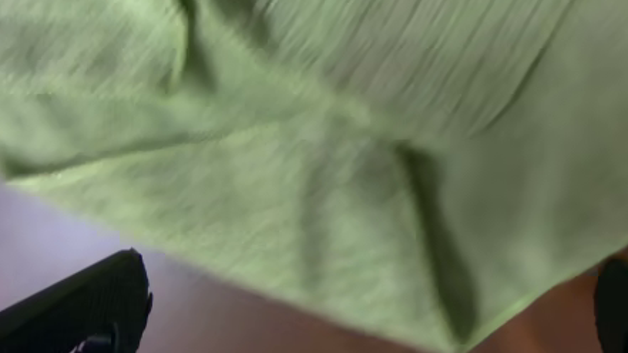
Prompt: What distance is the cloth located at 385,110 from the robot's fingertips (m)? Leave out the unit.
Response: 0.090

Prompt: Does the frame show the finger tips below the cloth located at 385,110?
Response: yes

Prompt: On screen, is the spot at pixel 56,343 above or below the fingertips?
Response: below

